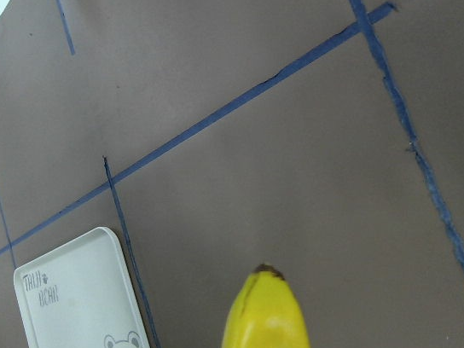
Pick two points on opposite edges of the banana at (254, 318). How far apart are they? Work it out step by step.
Real size: about 2.6 cm
Opposite edges: (228, 318), (303, 318)
Size in pixels = 303 - 228 = 75 px
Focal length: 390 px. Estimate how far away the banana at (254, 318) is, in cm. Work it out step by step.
Distance from the camera = focal length * real size / size in pixels = 390 * 2.6 / 75 = 13.5 cm
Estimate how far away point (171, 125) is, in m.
0.48
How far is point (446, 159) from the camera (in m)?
0.30
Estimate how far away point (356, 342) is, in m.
0.35
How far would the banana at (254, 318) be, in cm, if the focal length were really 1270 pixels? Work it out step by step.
Distance from the camera = focal length * real size / size in pixels = 1270 * 2.6 / 75 = 44.0 cm
